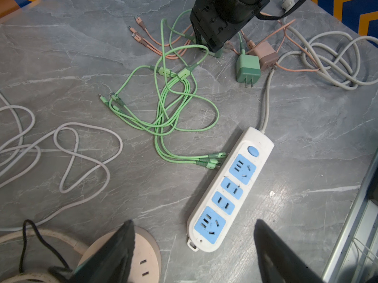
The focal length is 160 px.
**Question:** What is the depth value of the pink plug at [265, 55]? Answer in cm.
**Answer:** Approx. 31.1 centimetres

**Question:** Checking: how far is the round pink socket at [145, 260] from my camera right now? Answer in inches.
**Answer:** Approx. 8.1 inches

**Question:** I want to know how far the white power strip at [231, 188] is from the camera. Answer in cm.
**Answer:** Approx. 23.7 centimetres

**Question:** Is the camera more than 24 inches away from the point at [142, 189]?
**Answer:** Nope

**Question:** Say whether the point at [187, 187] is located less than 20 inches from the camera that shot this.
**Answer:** Yep

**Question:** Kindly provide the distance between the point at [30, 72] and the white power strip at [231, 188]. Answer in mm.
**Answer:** Approx. 399 millimetres

